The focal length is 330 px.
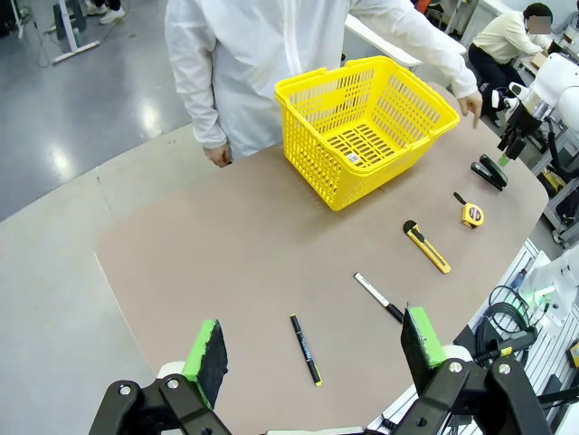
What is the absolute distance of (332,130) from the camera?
80.6cm

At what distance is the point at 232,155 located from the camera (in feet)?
3.070

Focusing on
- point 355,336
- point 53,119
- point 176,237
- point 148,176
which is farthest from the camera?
point 53,119

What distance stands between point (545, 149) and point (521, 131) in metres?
2.665

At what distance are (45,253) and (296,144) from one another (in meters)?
1.549

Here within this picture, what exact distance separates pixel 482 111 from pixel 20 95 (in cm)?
414.5

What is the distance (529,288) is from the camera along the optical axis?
79.3 cm

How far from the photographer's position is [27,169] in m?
1.659

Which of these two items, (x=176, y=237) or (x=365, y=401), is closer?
(x=365, y=401)

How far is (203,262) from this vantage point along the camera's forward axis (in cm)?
60.0

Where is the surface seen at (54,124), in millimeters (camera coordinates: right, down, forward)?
(-1678, -690, 1867)

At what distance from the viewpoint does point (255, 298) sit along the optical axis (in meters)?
0.578

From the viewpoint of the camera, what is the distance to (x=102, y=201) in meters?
1.620

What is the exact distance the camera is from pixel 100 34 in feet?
8.253

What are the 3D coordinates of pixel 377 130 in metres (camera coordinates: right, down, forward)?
(0.240, -0.239, 0.831)

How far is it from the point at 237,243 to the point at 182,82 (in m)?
0.406

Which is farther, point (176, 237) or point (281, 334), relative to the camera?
point (176, 237)

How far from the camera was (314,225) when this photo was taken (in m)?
0.671

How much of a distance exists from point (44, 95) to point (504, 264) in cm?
307.8

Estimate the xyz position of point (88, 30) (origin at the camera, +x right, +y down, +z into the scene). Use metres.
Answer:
(-2.092, -1.992, 2.564)

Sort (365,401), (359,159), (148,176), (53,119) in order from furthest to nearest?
(53,119)
(148,176)
(359,159)
(365,401)

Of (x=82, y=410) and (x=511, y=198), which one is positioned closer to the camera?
(x=511, y=198)

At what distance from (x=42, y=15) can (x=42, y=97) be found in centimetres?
225.2
